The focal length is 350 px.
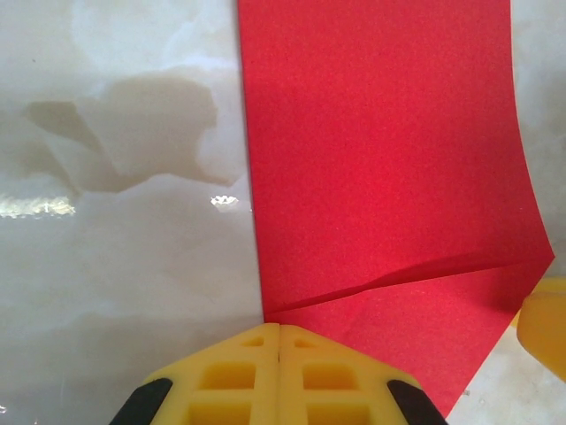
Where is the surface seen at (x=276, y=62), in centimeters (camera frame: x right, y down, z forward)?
(0.0, -4.0, 9.1)

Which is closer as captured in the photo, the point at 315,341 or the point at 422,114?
the point at 315,341

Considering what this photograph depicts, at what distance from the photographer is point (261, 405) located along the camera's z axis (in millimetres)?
57

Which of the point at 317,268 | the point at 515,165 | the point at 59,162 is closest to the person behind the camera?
the point at 59,162

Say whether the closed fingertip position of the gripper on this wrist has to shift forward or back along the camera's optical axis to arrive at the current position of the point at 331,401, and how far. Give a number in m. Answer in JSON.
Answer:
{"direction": "back", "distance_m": 0.035}

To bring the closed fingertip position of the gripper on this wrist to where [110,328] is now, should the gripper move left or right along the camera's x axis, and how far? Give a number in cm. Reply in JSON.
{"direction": "left", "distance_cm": 4.0}

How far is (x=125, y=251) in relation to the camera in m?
0.08

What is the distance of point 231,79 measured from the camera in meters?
0.09

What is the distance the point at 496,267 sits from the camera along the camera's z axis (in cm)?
12.1

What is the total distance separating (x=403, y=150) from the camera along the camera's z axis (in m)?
0.11

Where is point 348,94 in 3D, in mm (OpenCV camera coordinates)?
(20, -34, 98)

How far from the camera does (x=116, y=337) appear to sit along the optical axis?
0.08 metres

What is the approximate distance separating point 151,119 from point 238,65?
1.01 inches

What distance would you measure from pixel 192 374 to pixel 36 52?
7.4 cm

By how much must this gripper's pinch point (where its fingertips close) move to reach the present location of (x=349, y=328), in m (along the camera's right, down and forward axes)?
(0.021, -0.001, 0.009)

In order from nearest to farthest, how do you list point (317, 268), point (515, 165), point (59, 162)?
point (59, 162)
point (317, 268)
point (515, 165)

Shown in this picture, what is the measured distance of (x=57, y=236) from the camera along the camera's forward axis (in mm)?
76

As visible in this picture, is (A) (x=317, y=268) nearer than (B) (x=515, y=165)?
Yes

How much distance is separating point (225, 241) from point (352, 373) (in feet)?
0.14

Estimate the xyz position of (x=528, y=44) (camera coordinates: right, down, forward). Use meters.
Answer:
(0.088, -0.060, 0.121)

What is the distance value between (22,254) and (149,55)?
0.05m

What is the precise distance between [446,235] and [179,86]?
0.302 feet

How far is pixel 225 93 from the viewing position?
0.09 meters

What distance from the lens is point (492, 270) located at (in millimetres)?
121

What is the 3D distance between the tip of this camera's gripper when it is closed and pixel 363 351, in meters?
0.03

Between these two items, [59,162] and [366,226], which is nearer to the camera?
[59,162]
